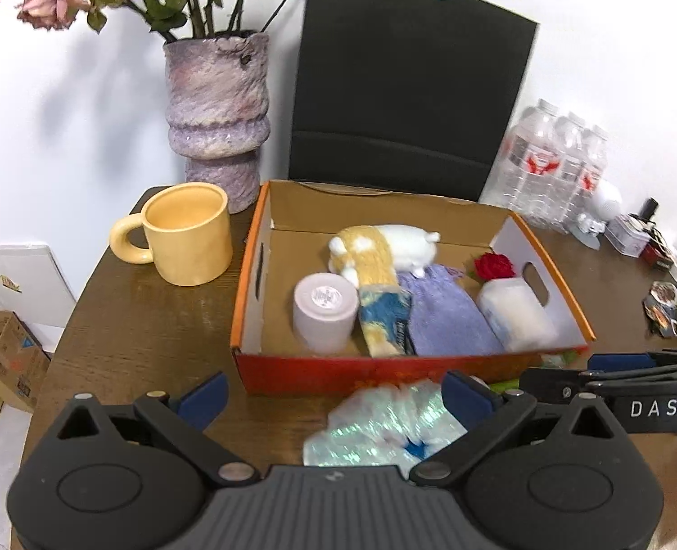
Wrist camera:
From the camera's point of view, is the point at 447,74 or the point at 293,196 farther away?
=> the point at 293,196
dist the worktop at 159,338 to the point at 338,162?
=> 27.5 cm
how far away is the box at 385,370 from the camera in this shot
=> 23.2 cm
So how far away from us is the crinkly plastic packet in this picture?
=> 20.0 cm
